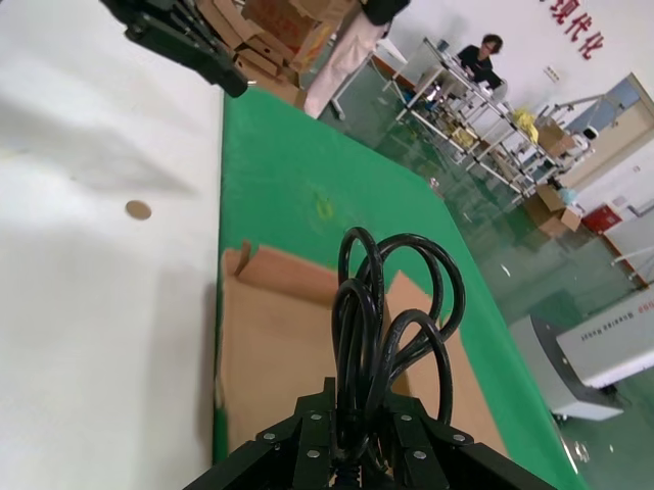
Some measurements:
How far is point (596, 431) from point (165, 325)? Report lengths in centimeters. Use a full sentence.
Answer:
From point (596, 431) to point (165, 325) it is 305 centimeters.
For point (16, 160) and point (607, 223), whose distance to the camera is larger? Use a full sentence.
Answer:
Checking point (16, 160) against point (607, 223), the farther from the camera turns out to be point (607, 223).
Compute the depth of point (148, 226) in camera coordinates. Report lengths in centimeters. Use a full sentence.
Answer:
Measured from the camera, point (148, 226) is 42 centimeters away.
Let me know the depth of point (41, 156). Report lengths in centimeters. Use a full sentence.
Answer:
In this image, the depth of point (41, 156) is roughly 39 centimeters.
